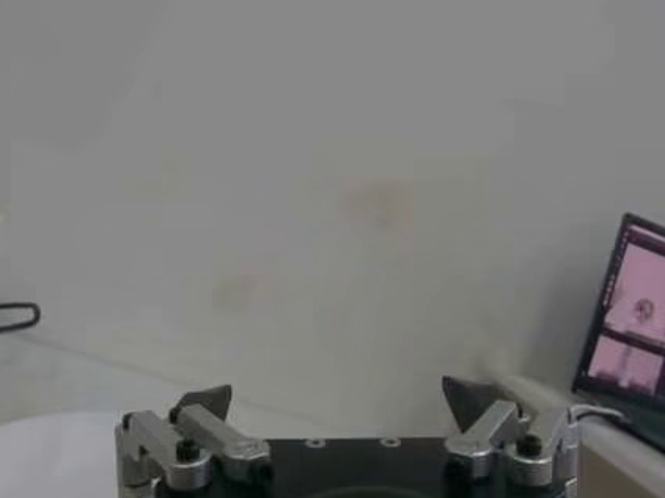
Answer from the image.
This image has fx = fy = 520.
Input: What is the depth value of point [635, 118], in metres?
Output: approx. 0.776 m
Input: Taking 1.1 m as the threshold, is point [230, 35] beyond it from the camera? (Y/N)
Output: N
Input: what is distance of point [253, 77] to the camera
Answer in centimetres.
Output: approx. 67.7 cm
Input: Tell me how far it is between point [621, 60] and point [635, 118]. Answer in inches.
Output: approx. 3.4 in
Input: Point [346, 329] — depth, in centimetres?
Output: approx. 72.3 cm
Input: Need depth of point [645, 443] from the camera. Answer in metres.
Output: approx. 0.544 m
